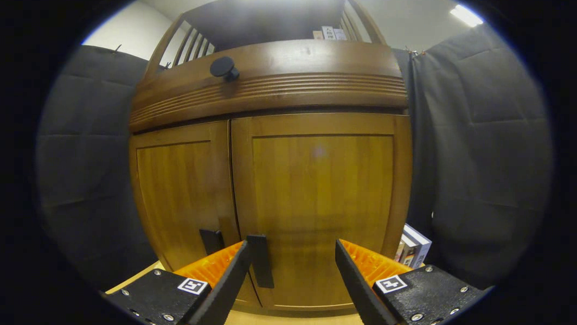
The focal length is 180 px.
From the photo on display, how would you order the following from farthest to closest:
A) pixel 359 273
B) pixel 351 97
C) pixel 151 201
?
pixel 151 201
pixel 351 97
pixel 359 273

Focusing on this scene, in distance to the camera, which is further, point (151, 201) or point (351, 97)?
point (151, 201)

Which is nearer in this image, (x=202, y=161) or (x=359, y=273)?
(x=359, y=273)

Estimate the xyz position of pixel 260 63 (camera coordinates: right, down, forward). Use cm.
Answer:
(-4.7, -18.1, 23.5)

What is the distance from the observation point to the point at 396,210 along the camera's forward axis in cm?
23.3

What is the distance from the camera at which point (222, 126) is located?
262mm

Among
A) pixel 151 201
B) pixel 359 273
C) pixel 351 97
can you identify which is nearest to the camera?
pixel 359 273

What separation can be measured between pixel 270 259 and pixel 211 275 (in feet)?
0.745

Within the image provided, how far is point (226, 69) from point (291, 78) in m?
0.098

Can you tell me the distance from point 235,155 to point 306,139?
0.373 feet

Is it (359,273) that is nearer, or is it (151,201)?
(359,273)

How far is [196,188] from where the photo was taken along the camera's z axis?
0.282 meters

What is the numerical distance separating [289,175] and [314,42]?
9.96 inches

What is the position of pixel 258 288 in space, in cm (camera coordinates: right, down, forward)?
(-7.2, 32.7, 29.3)

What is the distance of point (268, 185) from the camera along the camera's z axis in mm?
260

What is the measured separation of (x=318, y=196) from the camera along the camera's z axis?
0.821 ft

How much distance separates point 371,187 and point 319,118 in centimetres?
13.9

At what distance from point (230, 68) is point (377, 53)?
9.17 inches

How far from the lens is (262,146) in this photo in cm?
25.5

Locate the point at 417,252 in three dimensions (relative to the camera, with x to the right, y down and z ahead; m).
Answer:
(0.353, 0.279, 0.314)

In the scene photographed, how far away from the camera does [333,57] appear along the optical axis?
21.6cm

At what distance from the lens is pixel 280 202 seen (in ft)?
0.852

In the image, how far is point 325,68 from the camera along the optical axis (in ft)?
0.721
